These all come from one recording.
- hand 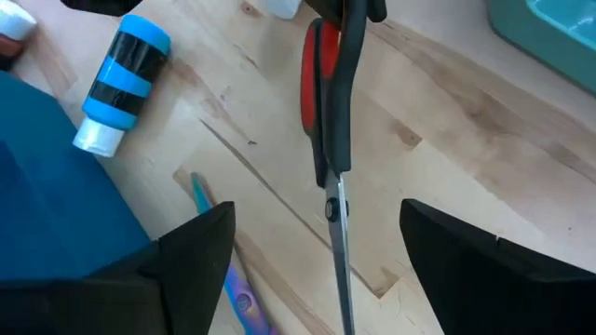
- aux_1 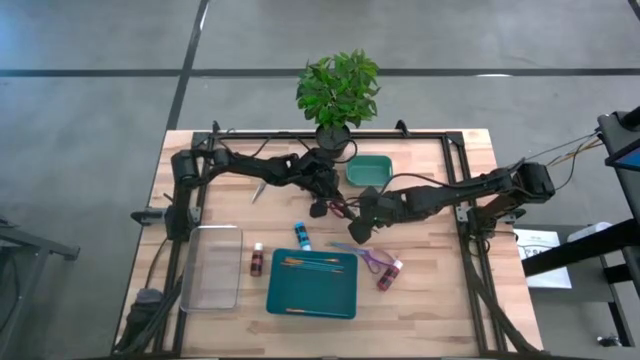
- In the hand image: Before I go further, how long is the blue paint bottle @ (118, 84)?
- ~10.0cm
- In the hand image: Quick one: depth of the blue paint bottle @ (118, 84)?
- ~20.5cm
